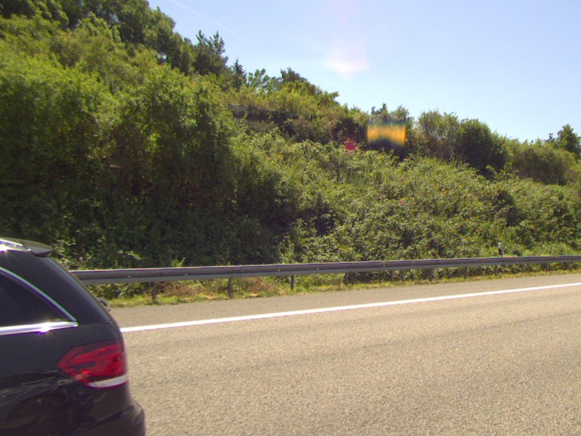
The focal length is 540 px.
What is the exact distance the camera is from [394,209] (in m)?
23.6

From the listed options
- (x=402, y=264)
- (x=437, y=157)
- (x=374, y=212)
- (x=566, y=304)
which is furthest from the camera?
(x=437, y=157)

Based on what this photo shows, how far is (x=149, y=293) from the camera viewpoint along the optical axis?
13.8m

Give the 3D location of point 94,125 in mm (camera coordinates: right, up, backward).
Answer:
(-6140, 2793, -17937)

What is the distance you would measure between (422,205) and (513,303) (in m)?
14.0

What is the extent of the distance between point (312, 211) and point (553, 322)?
13032mm

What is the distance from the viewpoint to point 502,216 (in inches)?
1077

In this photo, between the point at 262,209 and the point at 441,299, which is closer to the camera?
the point at 441,299

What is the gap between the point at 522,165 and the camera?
4157 centimetres

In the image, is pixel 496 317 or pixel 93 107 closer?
pixel 496 317

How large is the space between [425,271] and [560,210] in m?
15.6

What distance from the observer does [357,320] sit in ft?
30.9

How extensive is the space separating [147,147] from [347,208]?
7.70m

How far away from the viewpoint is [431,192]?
26.5 meters

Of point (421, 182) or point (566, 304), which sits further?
point (421, 182)

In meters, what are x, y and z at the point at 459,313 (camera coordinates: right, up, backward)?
(3.28, -1.77, -10.10)

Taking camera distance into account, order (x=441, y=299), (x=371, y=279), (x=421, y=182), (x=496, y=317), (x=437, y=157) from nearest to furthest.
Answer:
(x=496, y=317)
(x=441, y=299)
(x=371, y=279)
(x=421, y=182)
(x=437, y=157)

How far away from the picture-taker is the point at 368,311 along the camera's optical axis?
34.8 ft

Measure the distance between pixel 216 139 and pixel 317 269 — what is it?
20.1 ft

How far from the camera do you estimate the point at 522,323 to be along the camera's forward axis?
8.67 meters

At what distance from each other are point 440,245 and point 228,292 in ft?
38.0

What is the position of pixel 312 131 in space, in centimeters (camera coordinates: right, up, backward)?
(121, 434, -2816)

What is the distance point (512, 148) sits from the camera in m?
38.0
